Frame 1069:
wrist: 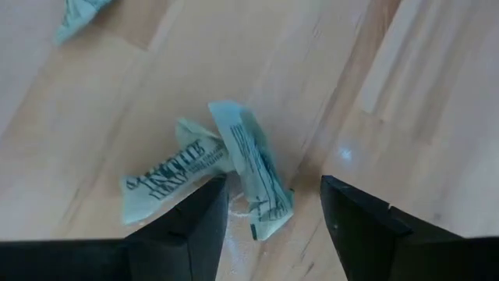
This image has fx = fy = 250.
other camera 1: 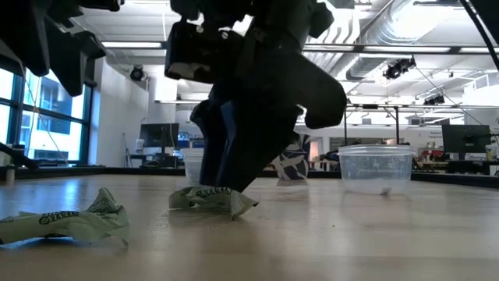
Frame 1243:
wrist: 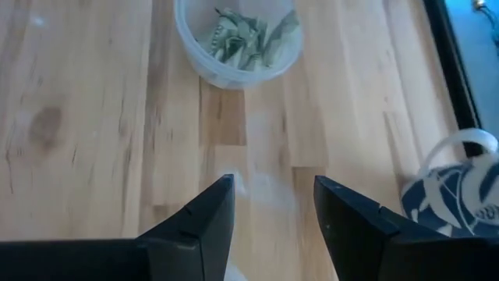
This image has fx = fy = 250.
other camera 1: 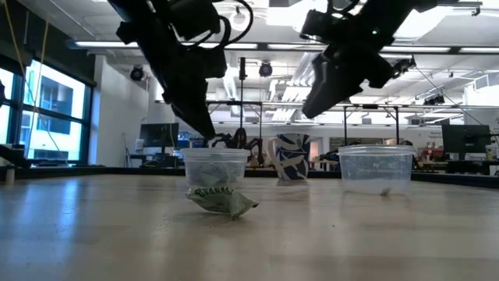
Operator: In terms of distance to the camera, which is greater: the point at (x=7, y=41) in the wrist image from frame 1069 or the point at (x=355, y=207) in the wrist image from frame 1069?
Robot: point at (x=7, y=41) in the wrist image from frame 1069
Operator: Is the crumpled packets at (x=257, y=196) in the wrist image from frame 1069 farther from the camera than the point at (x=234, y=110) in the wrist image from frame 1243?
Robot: No.
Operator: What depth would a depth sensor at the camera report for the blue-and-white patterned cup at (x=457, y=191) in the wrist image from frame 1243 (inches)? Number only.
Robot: 8.6
